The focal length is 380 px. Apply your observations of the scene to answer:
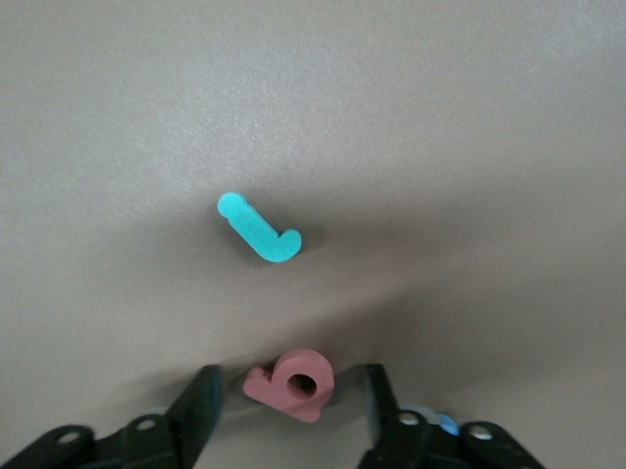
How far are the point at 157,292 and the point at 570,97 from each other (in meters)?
0.174

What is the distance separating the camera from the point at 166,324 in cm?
14.6

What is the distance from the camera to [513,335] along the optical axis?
0.155m

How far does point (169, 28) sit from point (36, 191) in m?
0.076

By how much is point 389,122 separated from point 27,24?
0.130 metres

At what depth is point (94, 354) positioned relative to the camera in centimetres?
14.6

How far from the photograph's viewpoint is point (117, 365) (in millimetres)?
147

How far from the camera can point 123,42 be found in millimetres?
131

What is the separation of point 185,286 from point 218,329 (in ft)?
0.069

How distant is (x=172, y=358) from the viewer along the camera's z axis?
0.486 ft

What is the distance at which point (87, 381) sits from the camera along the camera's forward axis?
14.8 cm

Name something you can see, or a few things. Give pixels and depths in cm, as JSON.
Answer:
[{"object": "red letter", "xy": [293, 384], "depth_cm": 15.0}]

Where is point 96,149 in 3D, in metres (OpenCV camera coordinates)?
(-0.079, -0.032, 0.136)

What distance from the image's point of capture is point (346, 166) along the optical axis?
0.142 meters

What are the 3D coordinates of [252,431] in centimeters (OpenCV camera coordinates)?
(-2.6, 7.9, 15.5)
